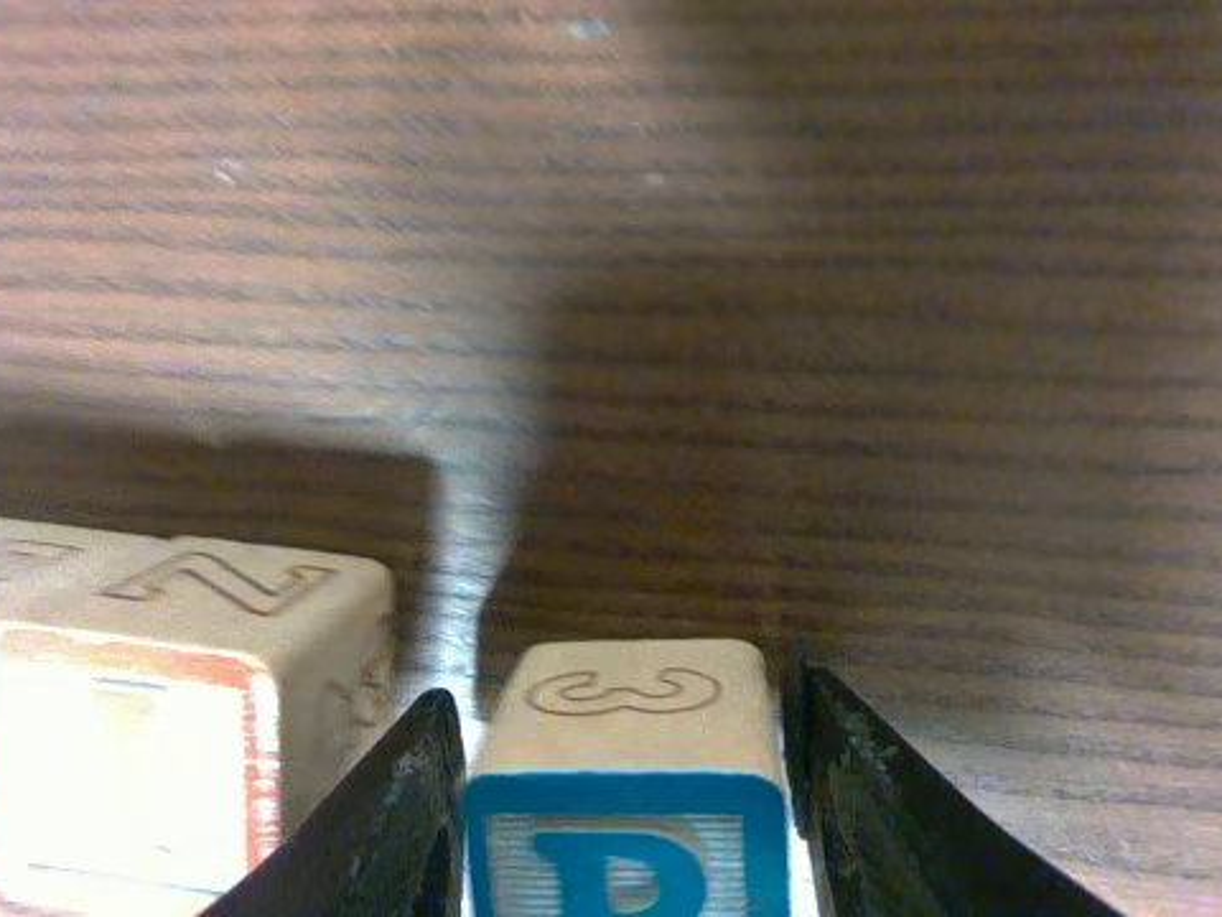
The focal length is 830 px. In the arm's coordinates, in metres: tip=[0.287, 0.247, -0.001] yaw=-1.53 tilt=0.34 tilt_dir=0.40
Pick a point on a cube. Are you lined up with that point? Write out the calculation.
Cube: pixel (627, 811)
Where the gripper would land: (609, 758)
Error right in the image ~ 0.004 m
Error up in the image ~ 0.006 m, ignoring height (the point only appears below the landing spot because of the viewpoint)
Image right, in the arm's axes = (cos(yaw), sin(yaw)) = (cos(-1.53), sin(-1.53)) = (0.041, -0.999)
Image up, in the arm's axes = (-sin(yaw), cos(yaw)) = (0.999, 0.041)
Move = error right * image right + error up * image up = 0.004 * (0.041, -0.999) + 0.006 * (0.999, 0.041) = (0.006, -0.004) m
Goal = tip + move = (0.287, 0.247) + (0.006, -0.004) = (0.293, 0.243) m
Distance to move = sqrt(0.006**2 + (-0.004)**2) = 0.007 m
Lined up (within 0.02 m)? 0.007 < 0.02, so yes
